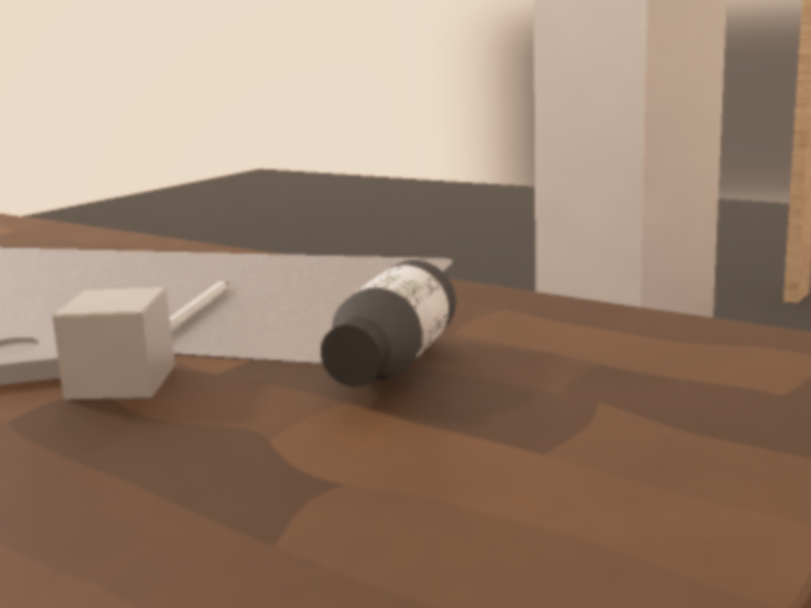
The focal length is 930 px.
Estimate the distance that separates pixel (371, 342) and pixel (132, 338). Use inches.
4.6 inches.
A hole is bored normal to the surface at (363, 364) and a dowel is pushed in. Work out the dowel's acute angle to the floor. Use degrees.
0 degrees.
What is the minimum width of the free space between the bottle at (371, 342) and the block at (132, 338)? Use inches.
3.3 inches.
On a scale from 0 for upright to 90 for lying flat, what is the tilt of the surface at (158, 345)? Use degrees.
0 degrees.
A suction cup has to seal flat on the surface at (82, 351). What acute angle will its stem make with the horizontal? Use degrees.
0 degrees.
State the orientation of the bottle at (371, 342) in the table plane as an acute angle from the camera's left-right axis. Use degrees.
71 degrees.
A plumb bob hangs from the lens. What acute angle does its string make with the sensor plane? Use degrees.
16 degrees.
